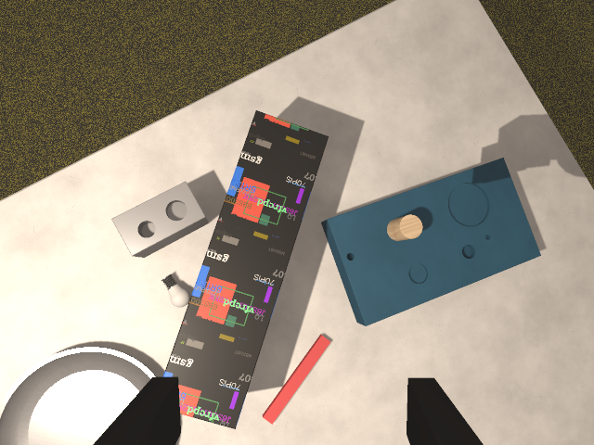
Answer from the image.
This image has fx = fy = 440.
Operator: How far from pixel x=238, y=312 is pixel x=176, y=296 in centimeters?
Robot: Approx. 10 cm
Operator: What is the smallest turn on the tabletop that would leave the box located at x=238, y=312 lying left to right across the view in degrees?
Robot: Approx. 72°
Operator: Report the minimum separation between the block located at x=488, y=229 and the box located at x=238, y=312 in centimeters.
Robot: Approx. 3 cm
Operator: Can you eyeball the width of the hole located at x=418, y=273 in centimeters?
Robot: Approx. 2 cm
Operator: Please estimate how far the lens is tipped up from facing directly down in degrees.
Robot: Approx. 11°
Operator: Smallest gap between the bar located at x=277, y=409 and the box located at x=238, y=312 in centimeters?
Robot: Approx. 4 cm
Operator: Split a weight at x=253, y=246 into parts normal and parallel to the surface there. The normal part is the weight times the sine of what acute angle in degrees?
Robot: Approx. 90°
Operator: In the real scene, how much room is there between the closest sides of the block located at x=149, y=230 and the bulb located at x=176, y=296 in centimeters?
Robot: Approx. 3 cm
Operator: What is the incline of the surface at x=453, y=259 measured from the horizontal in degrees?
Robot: Approx. 0°
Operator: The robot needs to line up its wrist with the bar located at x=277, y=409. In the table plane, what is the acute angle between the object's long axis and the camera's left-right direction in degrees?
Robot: Approx. 53°
